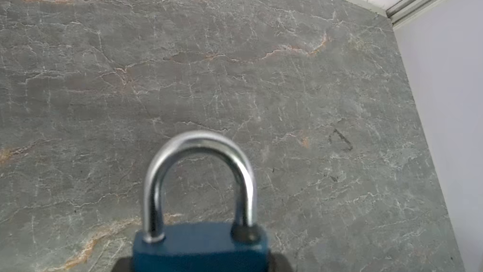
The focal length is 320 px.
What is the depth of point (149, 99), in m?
0.385
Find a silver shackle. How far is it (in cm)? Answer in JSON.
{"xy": [196, 141], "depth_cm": 8.6}
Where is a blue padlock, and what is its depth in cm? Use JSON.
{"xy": [202, 262], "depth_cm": 8.3}
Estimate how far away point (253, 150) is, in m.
0.424
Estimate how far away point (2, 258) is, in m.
0.272
